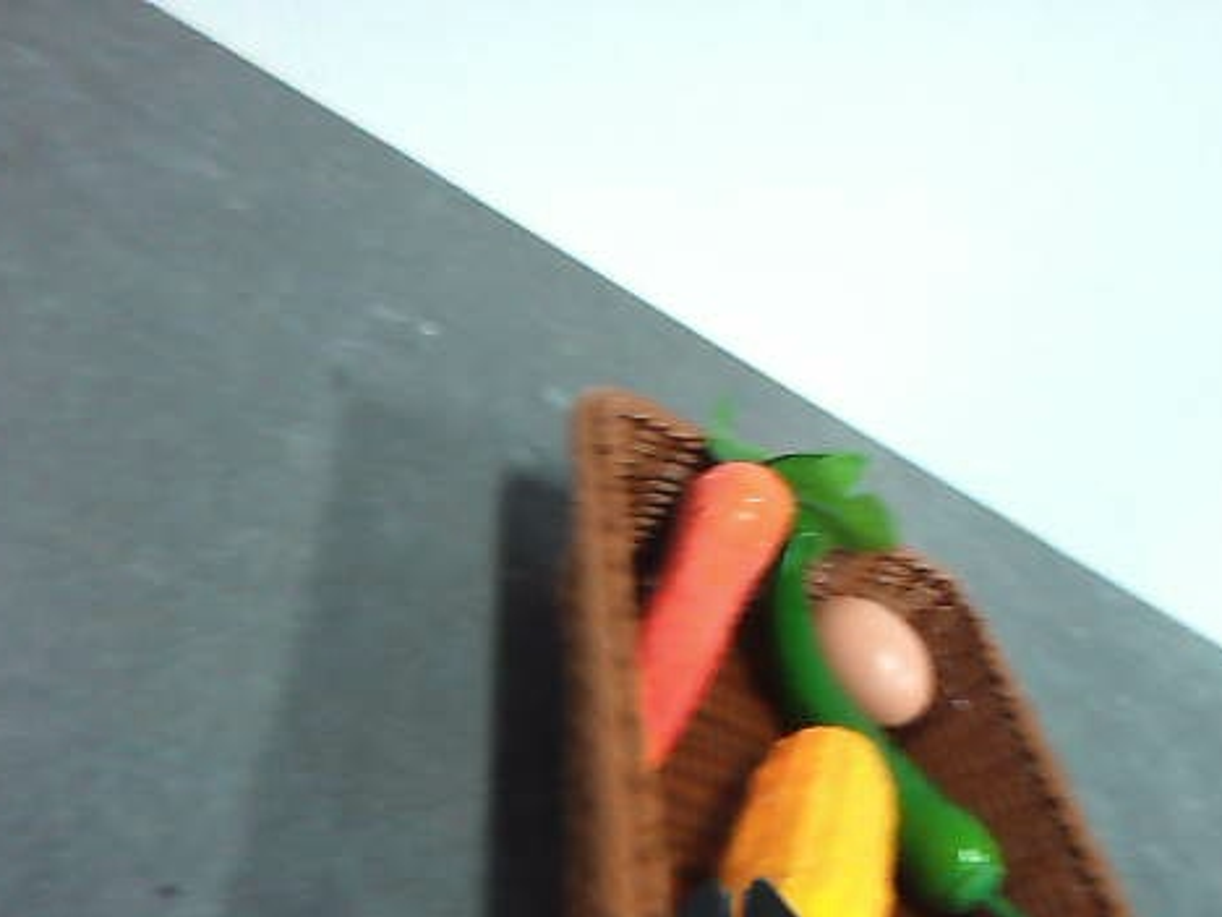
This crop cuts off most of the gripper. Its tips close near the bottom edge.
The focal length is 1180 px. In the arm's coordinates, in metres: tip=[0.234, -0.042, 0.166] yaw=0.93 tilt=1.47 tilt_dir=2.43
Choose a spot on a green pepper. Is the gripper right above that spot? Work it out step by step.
Green pepper: at (925, 824)
Where the gripper would land: below the image
Offset right in the image ≈ 0.135 m
Offset up in the image ≈ 0.220 m
Image right, in the arm's axes = (cos(yaw), sin(yaw)) = (cos(0.93), sin(0.93)) = (0.598, 0.802)
Image up, in the arm's axes = (-sin(yaw), cos(yaw)) = (-0.802, 0.598)
Move = offset right × image right + offset up × image up = 0.135 × (0.598, 0.802) + 0.220 × (-0.802, 0.598) = (-0.096, 0.240) m
Goal = tip + move = (0.234, -0.042) + (-0.096, 0.240) = (0.138, 0.198) m
Length of the move = √((-0.096)² + 0.240²) = 0.258 m
Lined up (within 0.02 m)? 0.258 ≥ 0.02, so no
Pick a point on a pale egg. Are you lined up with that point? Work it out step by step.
Pale egg: at (873, 659)
Where the gripper would land: below the image
Offset right in the image ≈ 0.116 m
Offset up in the image ≈ 0.297 m
Image right, in the arm's axes = (cos(yaw), sin(yaw)) = (cos(0.93), sin(0.93)) = (0.598, 0.802)
Image up, in the arm's axes = (-sin(yaw), cos(yaw)) = (-0.802, 0.598)
Move = offset right × image right + offset up × image up = 0.116 × (0.598, 0.802) + 0.297 × (-0.802, 0.598) = (-0.169, 0.271) m
Goal = tip + move = (0.234, -0.042) + (-0.169, 0.271) = (0.065, 0.229) m
Length of the move = √((-0.169)² + 0.271²) = 0.319 m
Lined up (within 0.02 m)? 0.319 ≥ 0.02, so no
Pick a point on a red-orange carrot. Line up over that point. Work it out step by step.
Red-orange carrot: at (706, 602)
Where the gripper would land: below the image
Offset right in the image ≈ 0.038 m
Offset up in the image ≈ 0.250 m
Image right, in the arm's axes = (cos(yaw), sin(yaw)) = (cos(0.93), sin(0.93)) = (0.598, 0.802)
Image up, in the arm's axes = (-sin(yaw), cos(yaw)) = (-0.802, 0.598)
Move = offset right × image right + offset up × image up = 0.038 × (0.598, 0.802) + 0.250 × (-0.802, 0.598) = (-0.178, 0.180) m
Goal = tip + move = (0.234, -0.042) + (-0.178, 0.180) = (0.056, 0.138) m
Length of the move = √((-0.178)² + 0.180²) = 0.253 m
Lined up already (within 0.02 m)? 0.253 ≥ 0.02, so no
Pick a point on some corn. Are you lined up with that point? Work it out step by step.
Corn: at (815, 839)
Where the gripper would land: below the image
Offset right in the image ≈ 0.075 m
Offset up in the image ≈ 0.153 m
Image right, in the arm's axes = (cos(yaw), sin(yaw)) = (cos(0.93), sin(0.93)) = (0.598, 0.802)
Image up, in the arm's axes = (-sin(yaw), cos(yaw)) = (-0.802, 0.598)
Move = offset right × image right + offset up × image up = 0.075 × (0.598, 0.802) + 0.153 × (-0.802, 0.598) = (-0.078, 0.152) m
Goal = tip + move = (0.234, -0.042) + (-0.078, 0.152) = (0.156, 0.110) m
Length of the move = √((-0.078)² + 0.152²) = 0.171 m
Lined up (within 0.02 m)? 0.171 ≥ 0.02, so no
